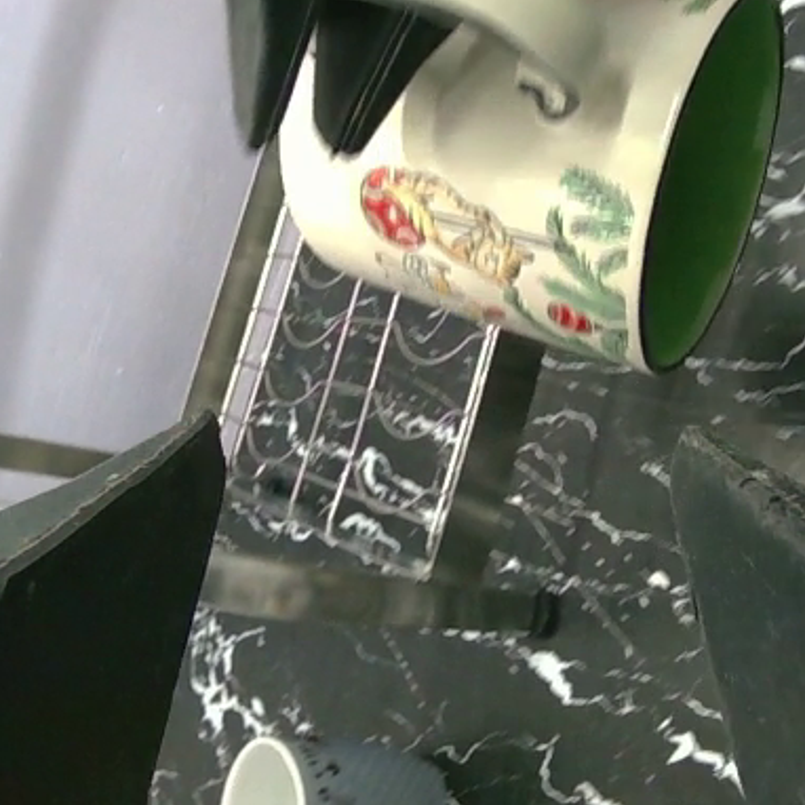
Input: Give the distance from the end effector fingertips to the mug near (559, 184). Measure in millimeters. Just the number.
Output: 71
